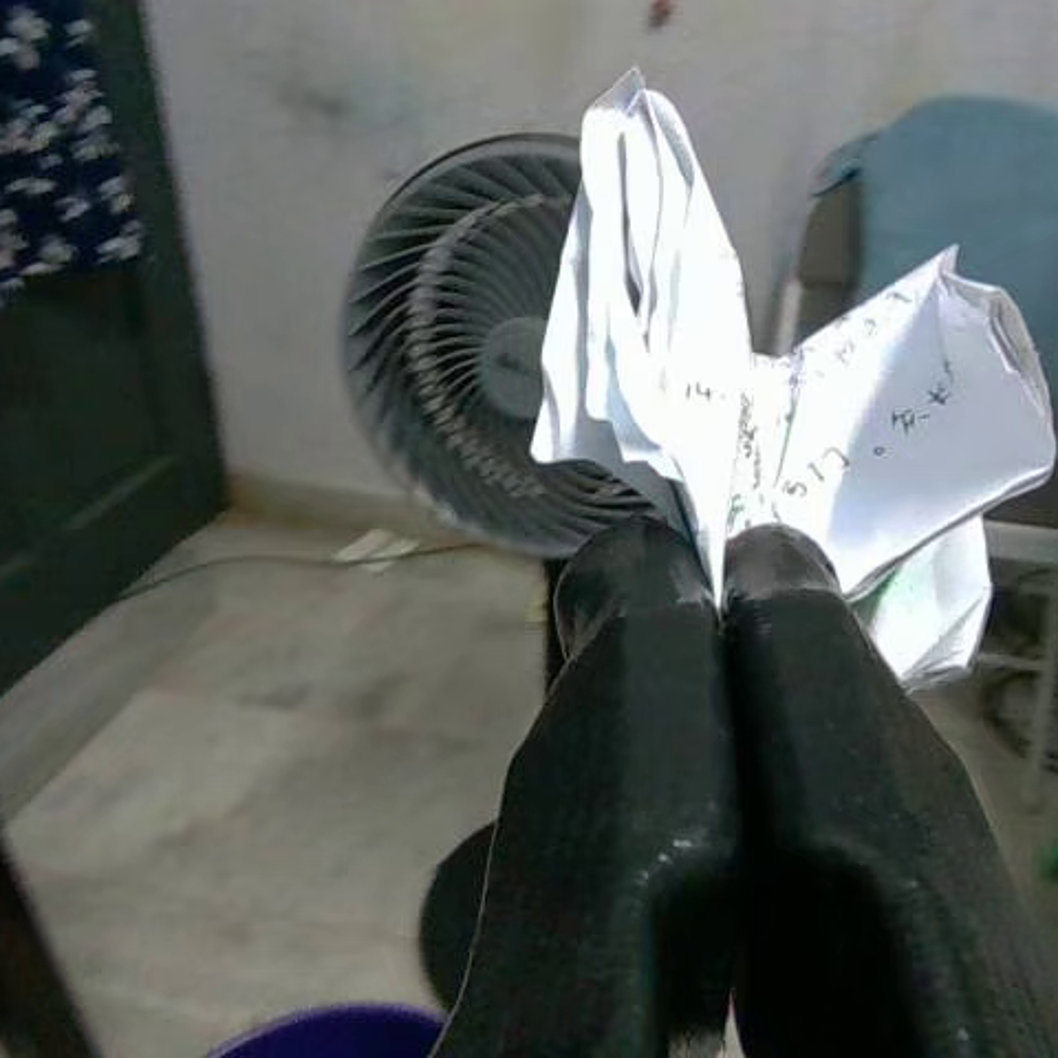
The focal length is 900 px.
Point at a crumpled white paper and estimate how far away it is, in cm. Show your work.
Position in the image: (772, 408)
Endpoints: (560, 270), (991, 506)
Apparent size = √((991 - 560)² + (506 - 270)²) = 491 px
Physical size ≈ 6.2 cm
Depth = focal length × physical size / apparent size = 900 × 6.2 / 491 = 11.4 cm
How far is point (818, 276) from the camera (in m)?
1.13
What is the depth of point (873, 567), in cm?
11.5
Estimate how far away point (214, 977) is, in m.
0.85
